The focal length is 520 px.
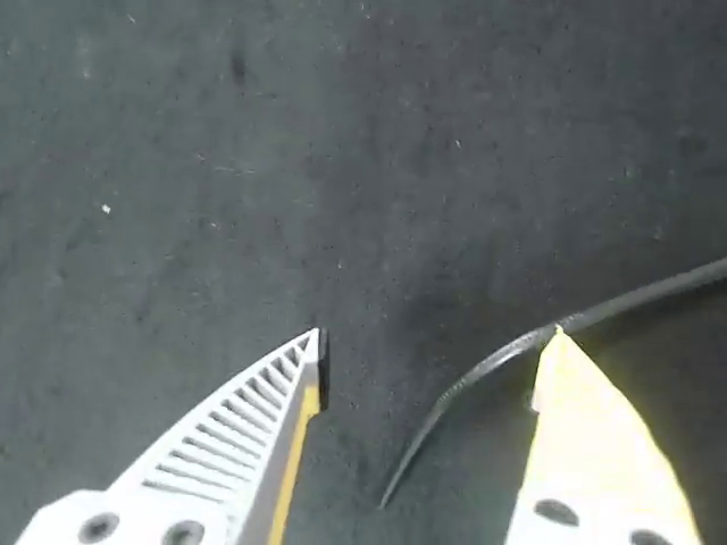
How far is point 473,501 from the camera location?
0.144 metres

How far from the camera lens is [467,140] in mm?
145

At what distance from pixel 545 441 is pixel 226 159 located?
0.120 metres

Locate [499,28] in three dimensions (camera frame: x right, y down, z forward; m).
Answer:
(0.041, -0.066, 0.144)

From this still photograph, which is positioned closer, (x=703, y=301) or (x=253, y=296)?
(x=703, y=301)

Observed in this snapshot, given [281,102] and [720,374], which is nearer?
[720,374]

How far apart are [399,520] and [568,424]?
7.6cm

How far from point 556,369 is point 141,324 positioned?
4.89 inches

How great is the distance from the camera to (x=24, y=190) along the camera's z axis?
0.576 feet

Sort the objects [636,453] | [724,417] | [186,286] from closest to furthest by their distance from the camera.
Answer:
[636,453] → [724,417] → [186,286]

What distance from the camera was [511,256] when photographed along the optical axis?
143mm

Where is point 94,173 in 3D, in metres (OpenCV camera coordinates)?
(-0.084, -0.030, 0.170)

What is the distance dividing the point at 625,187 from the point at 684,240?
2.0 centimetres

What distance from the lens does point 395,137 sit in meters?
0.149

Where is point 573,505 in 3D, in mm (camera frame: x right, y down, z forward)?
(32, 34, 74)

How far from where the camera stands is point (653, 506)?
74 millimetres

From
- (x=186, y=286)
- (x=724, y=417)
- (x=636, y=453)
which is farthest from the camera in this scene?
(x=186, y=286)

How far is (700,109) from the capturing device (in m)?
0.133

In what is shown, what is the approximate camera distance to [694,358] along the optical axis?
133 mm

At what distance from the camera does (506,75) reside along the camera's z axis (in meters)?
0.143

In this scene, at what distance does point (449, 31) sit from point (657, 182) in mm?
69

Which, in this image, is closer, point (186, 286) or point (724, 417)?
point (724, 417)
